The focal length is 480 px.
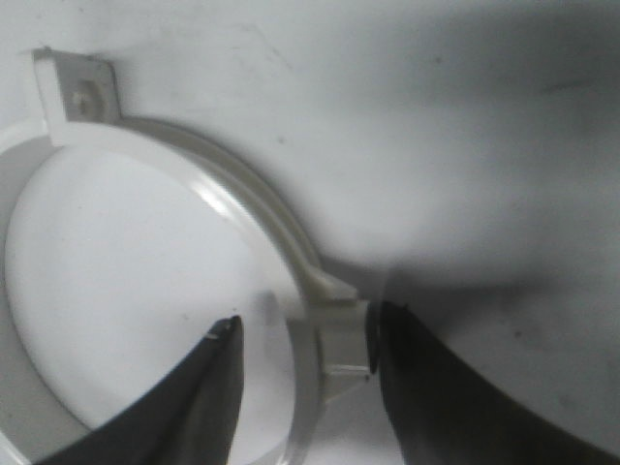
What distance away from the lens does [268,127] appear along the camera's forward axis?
0.412ft

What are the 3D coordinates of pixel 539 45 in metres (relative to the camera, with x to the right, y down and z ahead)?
(0.051, -0.039, 0.105)

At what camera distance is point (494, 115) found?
0.11 meters

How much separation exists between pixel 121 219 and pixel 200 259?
27 mm

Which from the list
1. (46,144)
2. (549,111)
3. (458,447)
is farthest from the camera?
(46,144)

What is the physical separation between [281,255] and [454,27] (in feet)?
0.21

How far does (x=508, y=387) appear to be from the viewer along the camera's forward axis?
0.12 meters

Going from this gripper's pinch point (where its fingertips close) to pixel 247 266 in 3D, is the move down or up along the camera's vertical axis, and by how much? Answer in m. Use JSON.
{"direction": "up", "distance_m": 0.019}

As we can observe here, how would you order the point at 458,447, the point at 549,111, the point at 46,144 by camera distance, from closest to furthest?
the point at 458,447 → the point at 549,111 → the point at 46,144

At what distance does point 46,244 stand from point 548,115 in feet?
0.48

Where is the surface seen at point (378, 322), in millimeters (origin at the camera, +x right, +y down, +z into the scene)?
(19, 27, 126)

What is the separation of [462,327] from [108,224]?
0.349 ft

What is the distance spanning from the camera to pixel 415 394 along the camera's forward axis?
0.299 ft

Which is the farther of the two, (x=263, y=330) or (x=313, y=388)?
(x=263, y=330)

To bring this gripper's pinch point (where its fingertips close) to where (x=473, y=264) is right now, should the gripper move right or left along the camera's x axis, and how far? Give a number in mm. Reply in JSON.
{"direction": "right", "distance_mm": 38}

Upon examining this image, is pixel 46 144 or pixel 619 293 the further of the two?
pixel 46 144

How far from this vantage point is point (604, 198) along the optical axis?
10.8cm

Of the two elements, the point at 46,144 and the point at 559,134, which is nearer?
the point at 559,134

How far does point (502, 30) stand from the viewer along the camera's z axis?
107mm

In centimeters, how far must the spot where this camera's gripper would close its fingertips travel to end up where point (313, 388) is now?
1.0

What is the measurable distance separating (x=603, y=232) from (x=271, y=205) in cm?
7.8

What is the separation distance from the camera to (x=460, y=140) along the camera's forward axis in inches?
4.47

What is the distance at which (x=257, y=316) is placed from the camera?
13.9 centimetres

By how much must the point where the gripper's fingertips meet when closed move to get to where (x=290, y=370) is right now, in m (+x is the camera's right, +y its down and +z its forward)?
(-0.008, 0.012, 0.024)

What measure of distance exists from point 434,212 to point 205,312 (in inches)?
2.87

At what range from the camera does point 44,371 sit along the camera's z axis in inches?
6.42

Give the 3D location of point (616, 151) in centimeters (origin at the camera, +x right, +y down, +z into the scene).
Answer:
(6.8, -1.5, 10.5)
